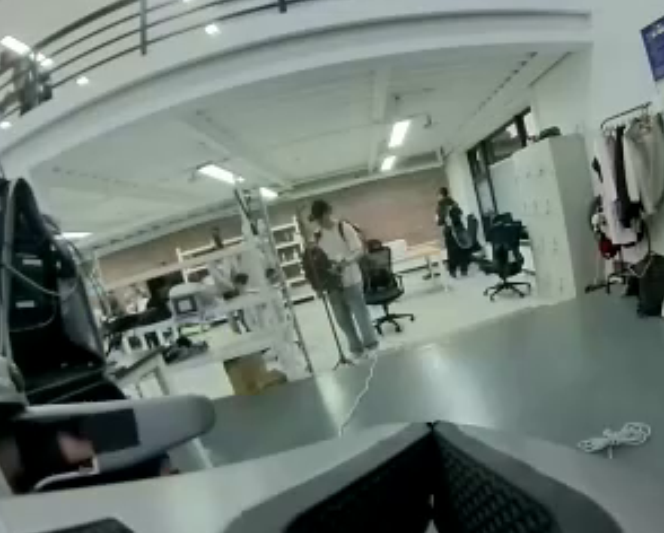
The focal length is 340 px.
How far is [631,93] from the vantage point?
78.96 inches

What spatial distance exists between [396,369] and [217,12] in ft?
10.989

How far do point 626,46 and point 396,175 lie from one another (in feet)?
14.562

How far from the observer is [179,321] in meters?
2.897

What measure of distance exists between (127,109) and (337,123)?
2.647 m

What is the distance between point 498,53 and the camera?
2.506m

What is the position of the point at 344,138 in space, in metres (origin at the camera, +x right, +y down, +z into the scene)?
(0.136, -1.952, 5.135)

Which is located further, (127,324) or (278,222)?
(278,222)

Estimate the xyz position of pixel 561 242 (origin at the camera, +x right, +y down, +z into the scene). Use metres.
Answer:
(2.405, -0.254, 3.091)

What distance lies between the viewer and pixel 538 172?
3.224 m

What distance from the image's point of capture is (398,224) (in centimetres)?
626.2

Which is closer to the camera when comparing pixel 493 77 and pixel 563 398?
pixel 563 398

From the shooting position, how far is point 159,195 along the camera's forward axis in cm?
516.1

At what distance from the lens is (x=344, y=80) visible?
334.0 cm

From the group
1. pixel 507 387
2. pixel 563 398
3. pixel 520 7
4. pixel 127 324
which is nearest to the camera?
pixel 563 398

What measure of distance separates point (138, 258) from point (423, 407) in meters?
5.448

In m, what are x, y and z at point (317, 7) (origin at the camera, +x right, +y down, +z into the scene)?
(-0.219, -2.038, 2.401)

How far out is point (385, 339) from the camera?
4.025m

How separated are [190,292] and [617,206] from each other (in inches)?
139.74

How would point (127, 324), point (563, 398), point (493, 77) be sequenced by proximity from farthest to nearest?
1. point (493, 77)
2. point (127, 324)
3. point (563, 398)

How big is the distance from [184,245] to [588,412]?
572.8cm

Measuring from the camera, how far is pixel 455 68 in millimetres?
3435

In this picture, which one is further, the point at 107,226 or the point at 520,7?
the point at 107,226
